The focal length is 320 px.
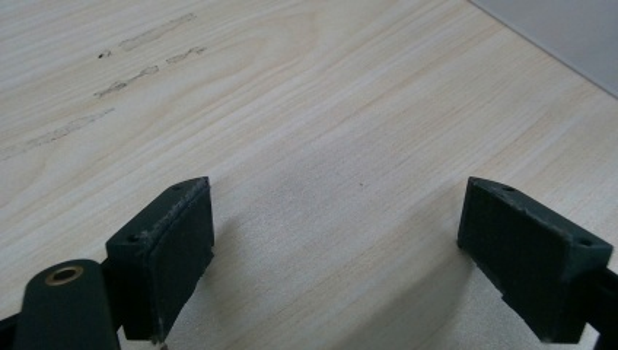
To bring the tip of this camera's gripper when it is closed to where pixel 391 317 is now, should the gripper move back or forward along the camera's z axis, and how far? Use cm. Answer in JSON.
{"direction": "back", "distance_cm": 1.9}

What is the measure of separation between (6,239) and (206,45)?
10.9 centimetres

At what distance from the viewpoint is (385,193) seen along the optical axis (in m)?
0.113

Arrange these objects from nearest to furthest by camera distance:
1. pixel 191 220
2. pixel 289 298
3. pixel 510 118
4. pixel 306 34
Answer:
pixel 191 220 → pixel 289 298 → pixel 510 118 → pixel 306 34

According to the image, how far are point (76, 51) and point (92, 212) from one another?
90mm

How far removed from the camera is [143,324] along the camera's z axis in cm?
6.3

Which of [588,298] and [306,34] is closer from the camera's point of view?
[588,298]

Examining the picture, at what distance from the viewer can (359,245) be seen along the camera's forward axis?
4.12 inches

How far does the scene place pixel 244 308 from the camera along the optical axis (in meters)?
0.096

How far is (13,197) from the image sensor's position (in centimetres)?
11.5

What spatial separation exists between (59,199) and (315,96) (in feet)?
0.345

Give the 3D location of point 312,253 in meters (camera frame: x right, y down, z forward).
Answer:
(0.001, 0.026, 0.104)

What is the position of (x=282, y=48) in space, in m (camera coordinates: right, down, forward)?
(-0.013, -0.060, 0.149)

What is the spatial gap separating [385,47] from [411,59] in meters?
0.014

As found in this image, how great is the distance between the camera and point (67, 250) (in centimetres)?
10.7

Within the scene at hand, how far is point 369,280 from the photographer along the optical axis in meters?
0.099

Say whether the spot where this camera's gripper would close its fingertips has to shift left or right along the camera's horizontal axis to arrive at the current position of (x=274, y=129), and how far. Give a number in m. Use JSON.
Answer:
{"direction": "left", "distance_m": 0.023}

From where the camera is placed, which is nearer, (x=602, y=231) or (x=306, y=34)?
(x=602, y=231)

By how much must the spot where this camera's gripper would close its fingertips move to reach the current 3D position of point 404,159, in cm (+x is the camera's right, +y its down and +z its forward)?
(2.6, -1.3, 0.6)

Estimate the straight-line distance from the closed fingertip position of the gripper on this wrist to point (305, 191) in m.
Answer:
0.011

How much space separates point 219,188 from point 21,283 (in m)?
0.068

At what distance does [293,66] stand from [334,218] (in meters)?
0.075

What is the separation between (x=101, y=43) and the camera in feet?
0.506

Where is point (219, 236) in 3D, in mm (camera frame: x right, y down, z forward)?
(-31, 21, 108)

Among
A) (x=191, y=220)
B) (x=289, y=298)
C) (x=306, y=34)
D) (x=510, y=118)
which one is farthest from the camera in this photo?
(x=306, y=34)

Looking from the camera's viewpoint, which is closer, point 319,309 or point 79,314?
point 79,314

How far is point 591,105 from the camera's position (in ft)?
0.426
